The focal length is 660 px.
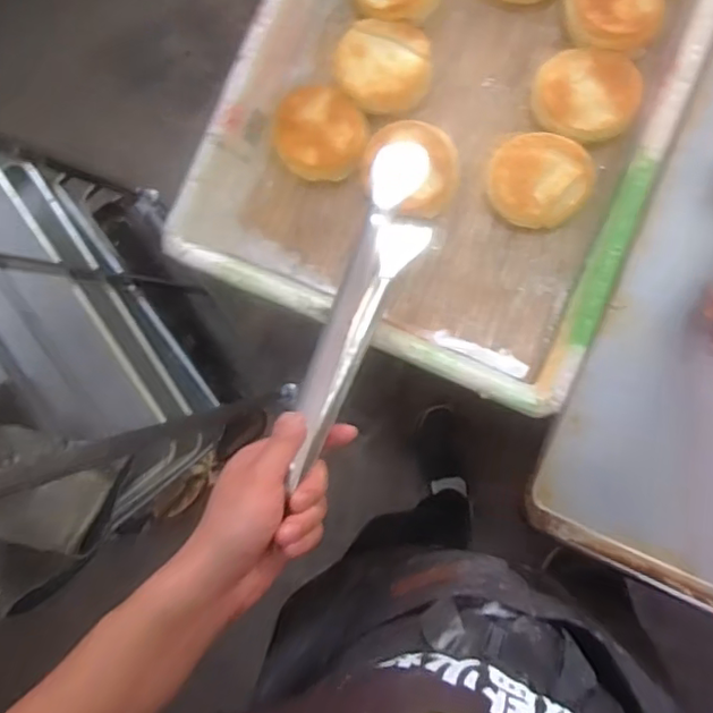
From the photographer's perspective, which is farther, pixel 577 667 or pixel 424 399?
pixel 424 399

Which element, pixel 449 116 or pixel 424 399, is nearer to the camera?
pixel 449 116

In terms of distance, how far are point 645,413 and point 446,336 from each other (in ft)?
0.876

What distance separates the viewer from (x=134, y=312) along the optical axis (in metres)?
1.178

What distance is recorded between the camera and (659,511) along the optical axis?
2.483 feet

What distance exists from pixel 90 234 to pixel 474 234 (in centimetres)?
84.0

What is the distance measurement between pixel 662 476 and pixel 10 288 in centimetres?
91.2

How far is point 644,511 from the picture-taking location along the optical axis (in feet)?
2.507

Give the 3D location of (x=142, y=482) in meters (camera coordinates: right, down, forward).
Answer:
(-0.314, 0.181, 1.076)

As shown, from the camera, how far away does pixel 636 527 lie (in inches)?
30.41

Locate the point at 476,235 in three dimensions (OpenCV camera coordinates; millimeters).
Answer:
(132, -132, 695)

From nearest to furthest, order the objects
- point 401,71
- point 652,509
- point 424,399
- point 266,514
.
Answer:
point 266,514, point 401,71, point 652,509, point 424,399

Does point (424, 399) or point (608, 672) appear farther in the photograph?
point (424, 399)

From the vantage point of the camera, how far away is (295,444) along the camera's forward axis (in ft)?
1.646

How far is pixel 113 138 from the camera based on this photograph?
1797mm

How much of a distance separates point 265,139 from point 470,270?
0.839ft

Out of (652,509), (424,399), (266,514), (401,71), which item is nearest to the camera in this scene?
(266,514)

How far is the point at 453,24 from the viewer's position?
69.7 cm

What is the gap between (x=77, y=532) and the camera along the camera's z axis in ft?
3.151

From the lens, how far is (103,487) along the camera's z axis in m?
0.980

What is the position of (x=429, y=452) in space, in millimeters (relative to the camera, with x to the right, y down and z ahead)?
(177, 216, 1577)

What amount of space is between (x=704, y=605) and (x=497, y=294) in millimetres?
367

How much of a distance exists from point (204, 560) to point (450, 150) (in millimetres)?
441
